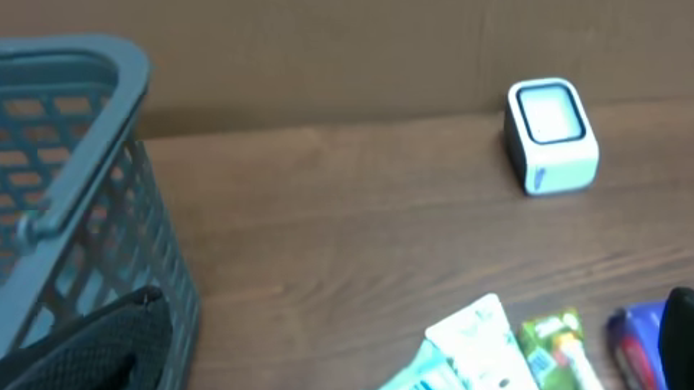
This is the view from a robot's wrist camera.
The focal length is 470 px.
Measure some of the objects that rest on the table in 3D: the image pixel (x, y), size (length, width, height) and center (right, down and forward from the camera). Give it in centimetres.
- white cube device: [552, 144]; [11.2, 9.7, 9.0]; [24.2, -6.5, 55.0] cm

